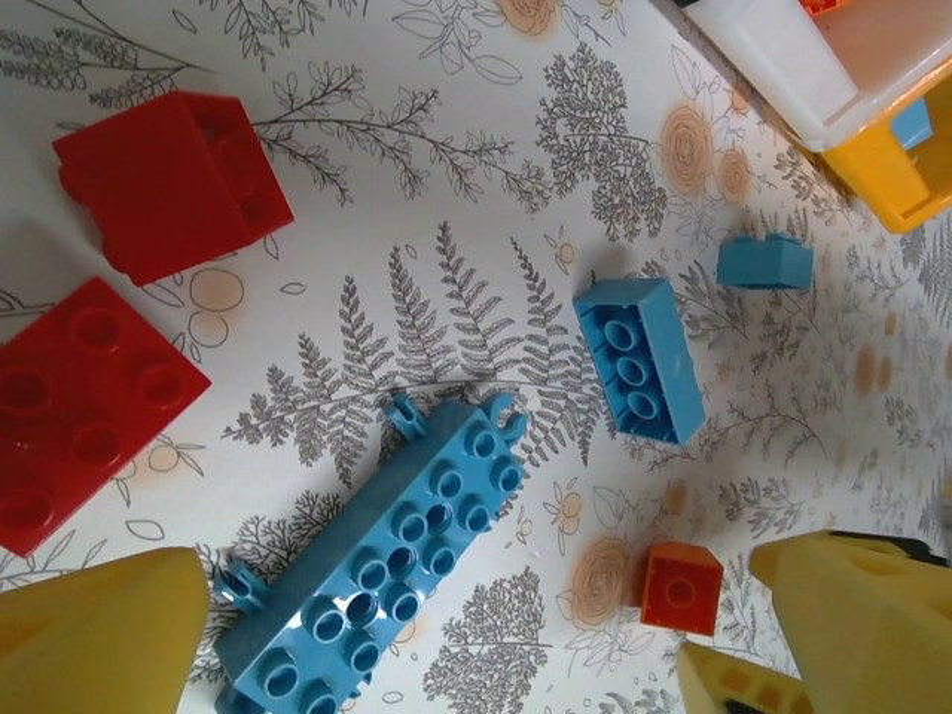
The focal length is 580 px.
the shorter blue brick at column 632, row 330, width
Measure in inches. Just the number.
1.4
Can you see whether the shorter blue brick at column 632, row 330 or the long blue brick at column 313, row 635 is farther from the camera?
shorter blue brick
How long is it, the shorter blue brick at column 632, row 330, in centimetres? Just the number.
6.6
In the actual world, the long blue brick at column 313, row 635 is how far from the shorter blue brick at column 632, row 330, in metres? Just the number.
0.143
